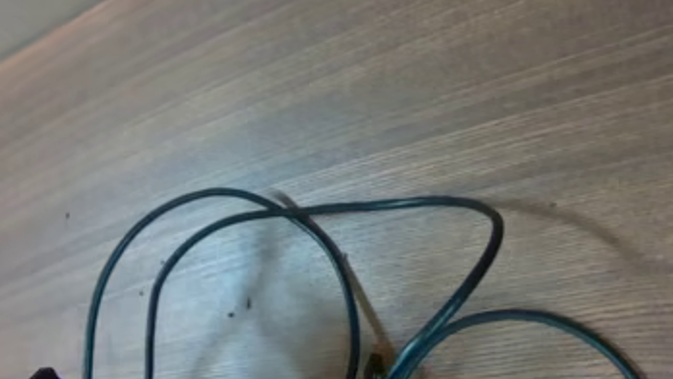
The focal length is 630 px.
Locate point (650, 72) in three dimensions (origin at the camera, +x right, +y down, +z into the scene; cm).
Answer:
(16.3, -6.0, 31.6)

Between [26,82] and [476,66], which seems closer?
[476,66]

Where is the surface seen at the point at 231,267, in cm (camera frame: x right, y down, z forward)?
(-7.3, 5.5, 44.3)

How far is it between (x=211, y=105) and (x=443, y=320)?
0.249 m

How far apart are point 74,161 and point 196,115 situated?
0.148m

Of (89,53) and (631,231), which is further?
(89,53)

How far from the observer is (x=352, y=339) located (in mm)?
379

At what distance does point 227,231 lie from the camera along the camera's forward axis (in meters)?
0.453

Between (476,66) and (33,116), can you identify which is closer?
(476,66)

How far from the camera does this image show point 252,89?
46.6cm

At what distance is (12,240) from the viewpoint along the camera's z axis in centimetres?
59.5

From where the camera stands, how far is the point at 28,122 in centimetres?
62.1

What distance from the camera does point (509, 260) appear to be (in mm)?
337

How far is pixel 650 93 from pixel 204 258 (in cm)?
31.1

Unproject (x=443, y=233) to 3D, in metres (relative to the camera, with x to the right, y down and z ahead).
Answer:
(0.062, 0.025, 0.361)

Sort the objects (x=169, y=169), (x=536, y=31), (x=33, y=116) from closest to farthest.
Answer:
1. (x=536, y=31)
2. (x=169, y=169)
3. (x=33, y=116)

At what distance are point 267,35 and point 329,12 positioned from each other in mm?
55

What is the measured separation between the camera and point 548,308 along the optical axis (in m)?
0.321

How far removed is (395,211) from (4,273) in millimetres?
407

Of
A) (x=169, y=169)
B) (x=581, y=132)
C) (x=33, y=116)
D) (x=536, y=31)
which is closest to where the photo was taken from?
(x=581, y=132)

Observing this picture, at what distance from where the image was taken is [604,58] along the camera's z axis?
0.329 m

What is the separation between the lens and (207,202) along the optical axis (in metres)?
0.468

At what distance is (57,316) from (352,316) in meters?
0.290
